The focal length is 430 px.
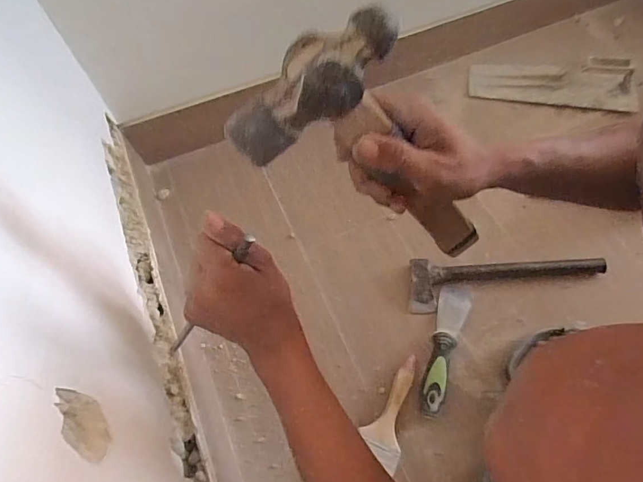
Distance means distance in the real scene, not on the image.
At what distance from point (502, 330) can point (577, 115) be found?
0.447 m

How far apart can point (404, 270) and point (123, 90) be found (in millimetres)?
475

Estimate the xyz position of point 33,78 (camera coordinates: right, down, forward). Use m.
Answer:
(-0.357, -0.204, 0.559)

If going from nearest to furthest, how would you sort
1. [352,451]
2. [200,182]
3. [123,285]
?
[352,451] < [123,285] < [200,182]

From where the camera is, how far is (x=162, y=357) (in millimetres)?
498

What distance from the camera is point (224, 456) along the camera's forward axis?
21.23 inches

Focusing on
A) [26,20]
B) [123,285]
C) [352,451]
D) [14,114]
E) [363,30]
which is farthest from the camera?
[14,114]

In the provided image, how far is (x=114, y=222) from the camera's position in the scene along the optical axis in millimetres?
478

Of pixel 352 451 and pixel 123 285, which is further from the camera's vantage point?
pixel 123 285

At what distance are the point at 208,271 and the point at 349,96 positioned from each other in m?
0.190

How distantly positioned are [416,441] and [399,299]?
184mm

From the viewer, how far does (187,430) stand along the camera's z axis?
1.556 ft

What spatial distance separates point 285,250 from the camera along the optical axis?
2.190 ft

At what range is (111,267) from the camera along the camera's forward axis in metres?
0.397

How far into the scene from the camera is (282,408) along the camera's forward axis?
0.364m

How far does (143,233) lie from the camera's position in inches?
22.85

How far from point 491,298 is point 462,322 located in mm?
58

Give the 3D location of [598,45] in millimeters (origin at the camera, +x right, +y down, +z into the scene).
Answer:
(594, -420, 876)

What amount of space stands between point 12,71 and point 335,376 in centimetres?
54.7

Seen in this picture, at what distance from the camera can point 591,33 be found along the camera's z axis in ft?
2.835

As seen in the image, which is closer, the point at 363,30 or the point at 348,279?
the point at 363,30

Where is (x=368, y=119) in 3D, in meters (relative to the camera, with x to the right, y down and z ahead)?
(0.030, -0.076, 0.267)

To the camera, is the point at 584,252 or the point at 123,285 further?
the point at 584,252
